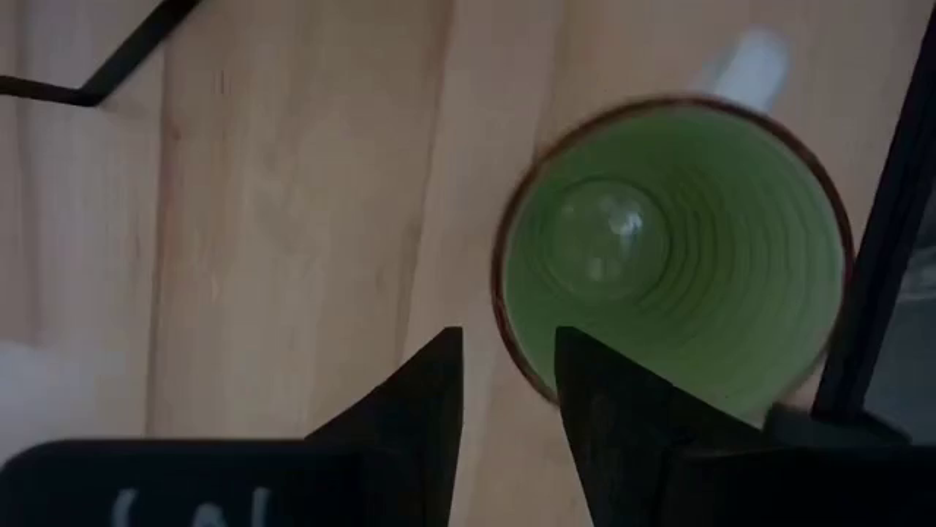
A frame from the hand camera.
The gripper should back off from the black rail at (878, 251); which way should it move sideways?
a. right
b. left
Answer: b
With the handle at (752, 70) held still, would the gripper need to move right to line up with it?
a. No
b. Yes
Answer: b
Compared to the black rail at (878, 251), which way vertically is the handle at (752, 70) in the image, down or up?
a. up
b. down
Answer: a
